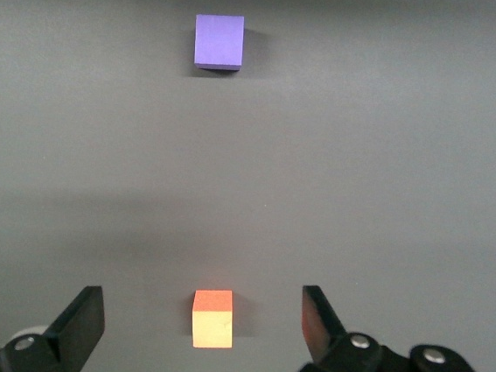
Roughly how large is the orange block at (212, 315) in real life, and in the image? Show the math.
Actual span ≈ 8.3 cm
Opposite edges: (212, 291), (212, 347)
Span in pixels = 347 − 291 = 56 px
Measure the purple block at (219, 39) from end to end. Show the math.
Actual span ≈ 6.3 cm
Opposite edges: (218, 68), (220, 16)
Span in pixels = √((220 − 218)² + (68 − 16)²) = 52 px
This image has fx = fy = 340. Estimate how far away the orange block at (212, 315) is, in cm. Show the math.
Distance from the camera = focal length × actual span / span in pixels = 340 × 8.3 / 56 = 50.4 cm
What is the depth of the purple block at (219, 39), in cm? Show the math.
Distance from the camera = focal length × actual span / span in pixels = 340 × 6.3 / 52 = 41.2 cm
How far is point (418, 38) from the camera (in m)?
0.473
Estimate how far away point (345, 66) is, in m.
0.483
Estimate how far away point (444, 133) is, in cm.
49.7
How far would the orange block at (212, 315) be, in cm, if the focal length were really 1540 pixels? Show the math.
Distance from the camera = focal length × actual span / span in pixels = 1540 × 8.3 / 56 = 228.3 cm
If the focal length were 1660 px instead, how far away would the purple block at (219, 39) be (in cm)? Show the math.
Distance from the camera = focal length × actual span / span in pixels = 1660 × 6.3 / 52 = 201.1 cm
